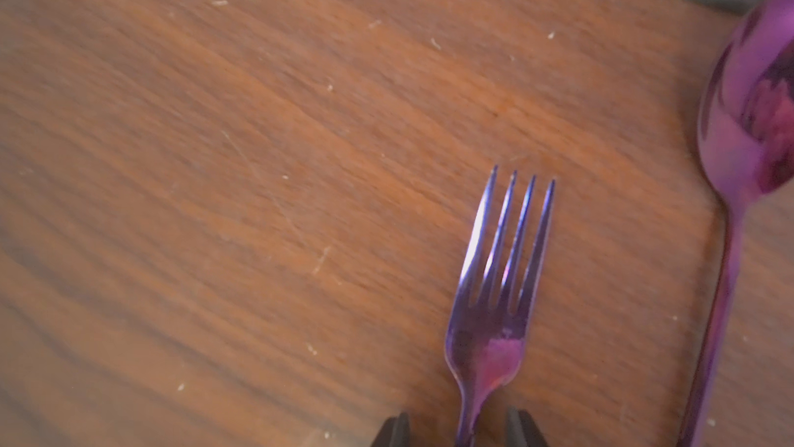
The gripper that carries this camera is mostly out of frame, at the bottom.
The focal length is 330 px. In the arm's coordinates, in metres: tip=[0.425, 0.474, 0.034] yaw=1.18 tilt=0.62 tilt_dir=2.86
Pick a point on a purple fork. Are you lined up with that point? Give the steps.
Purple fork: at (487, 331)
Going straight down, the gripper lands at: (447, 432)
Error right in the image ≈ 0.012 m
Error up in the image ≈ 0.026 m
Image right, in the arm's axes = (cos(yaw), sin(yaw)) = (cos(1.18), sin(1.18)) = (0.381, 0.925)
Image up, in the arm's axes = (-sin(yaw), cos(yaw)) = (-0.925, 0.381)
Move = error right × image right + error up × image up = 0.012 × (0.381, 0.925) + 0.026 × (-0.925, 0.381) = (-0.019, 0.021) m
Goal = tip + move = (0.425, 0.474) + (-0.019, 0.021) = (0.406, 0.495) m
Distance to move = √((-0.019)² + 0.021²) = 0.028 m
Lined up (within 0.02 m)? 0.028 ≥ 0.02, so no
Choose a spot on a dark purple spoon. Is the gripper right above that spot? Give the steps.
Dark purple spoon: at (782, 87)
Going straight down, the gripper lands at: (447, 432)
Error right in the image ≈ 0.088 m
Error up in the image ≈ 0.086 m
Image right, in the arm's axes = (cos(yaw), sin(yaw)) = (cos(1.18), sin(1.18)) = (0.381, 0.925)
Image up, in the arm's axes = (-sin(yaw), cos(yaw)) = (-0.925, 0.381)
Move = error right × image right + error up × image up = 0.088 × (0.381, 0.925) + 0.086 × (-0.925, 0.381) = (-0.046, 0.114) m
Goal = tip + move = (0.425, 0.474) + (-0.046, 0.114) = (0.379, 0.588) m
Distance to move = √((-0.046)² + 0.114²) = 0.123 m
Lined up (within 0.02 m)? 0.123 ≥ 0.02, so no
